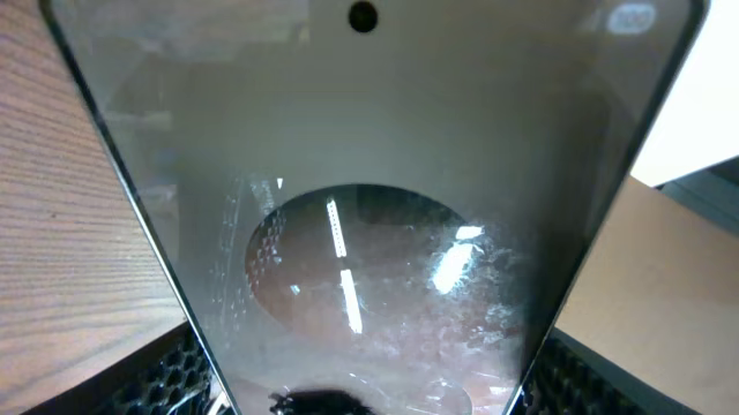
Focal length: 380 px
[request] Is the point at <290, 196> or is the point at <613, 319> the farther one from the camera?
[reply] The point at <613, 319>, I'd say.
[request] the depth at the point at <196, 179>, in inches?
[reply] 3.0in from the camera.
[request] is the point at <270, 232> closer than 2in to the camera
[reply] no
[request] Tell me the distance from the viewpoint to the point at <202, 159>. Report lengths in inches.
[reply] Depth: 2.9in.
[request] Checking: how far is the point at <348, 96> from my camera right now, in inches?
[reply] About 2.7in from the camera.
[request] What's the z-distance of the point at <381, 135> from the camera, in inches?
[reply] The depth is 2.8in.
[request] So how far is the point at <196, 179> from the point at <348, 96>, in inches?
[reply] About 1.4in.
